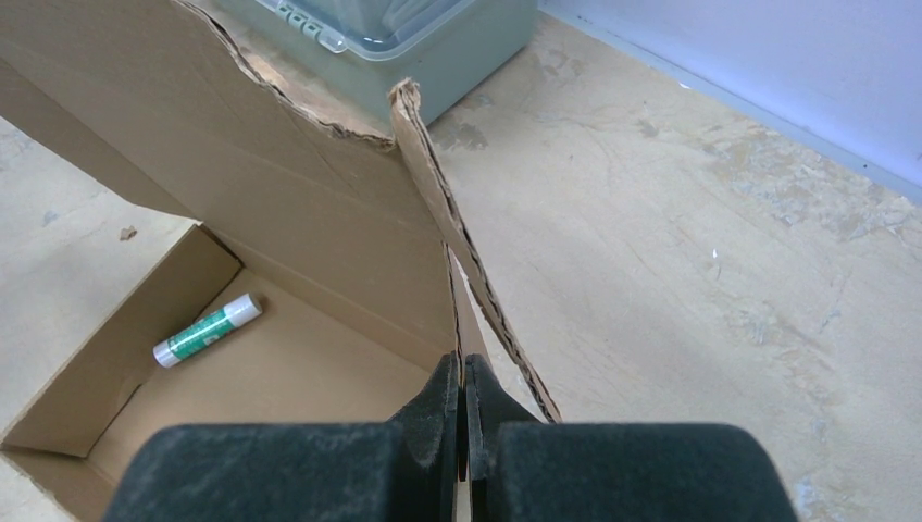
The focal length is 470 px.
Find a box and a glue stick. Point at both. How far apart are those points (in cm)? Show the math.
Box: at (331, 234), depth ~ 18.8 cm
Glue stick: at (241, 310), depth ~ 36.5 cm
Difference across the image ~ 13.0 cm
Depth difference = 36.5 - 18.8 = 17.7 cm
Distance = sqrt(difference across the image**2 + depth difference**2) = sqrt(13.0**2 + 17.7**2) = 22.0 cm
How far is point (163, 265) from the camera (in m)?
0.343
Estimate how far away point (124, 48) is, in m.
0.142
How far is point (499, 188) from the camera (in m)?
0.419
